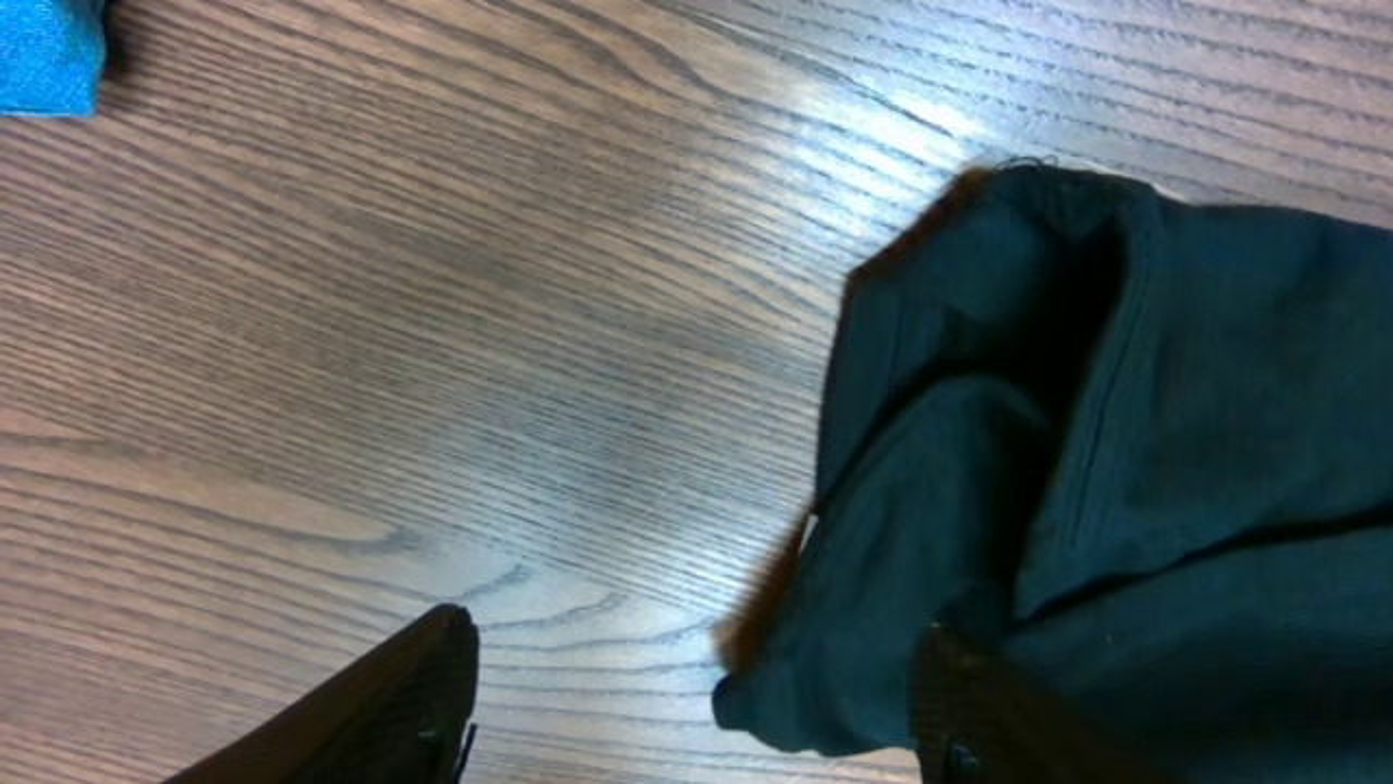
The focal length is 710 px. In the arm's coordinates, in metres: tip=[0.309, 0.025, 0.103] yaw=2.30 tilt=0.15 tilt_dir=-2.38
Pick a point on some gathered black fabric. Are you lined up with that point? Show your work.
Gathered black fabric: pixel (1104, 449)
Going straight down, the gripper lands at: (697, 393)
Error right in the image ≈ 0.110 m
Error up in the image ≈ -0.009 m
Image right, in the arm's axes = (cos(yaw), sin(yaw)) = (cos(2.30), sin(2.30)) = (-0.666, 0.746)
Image up, in the arm's axes = (-sin(yaw), cos(yaw)) = (-0.746, -0.666)
Move = error right * image right + error up * image up = 0.110 * (-0.666, 0.746) + (-0.009) * (-0.746, -0.666) = (-0.067, 0.088) m
New position = tip + move = (0.309, 0.025) + (-0.067, 0.088) = (0.242, 0.113) m
Length of the move = sqrt((-0.067)^2 + 0.088^2) = 0.111 m
Lined up (within 0.02 m)? 0.111 >= 0.02, so no
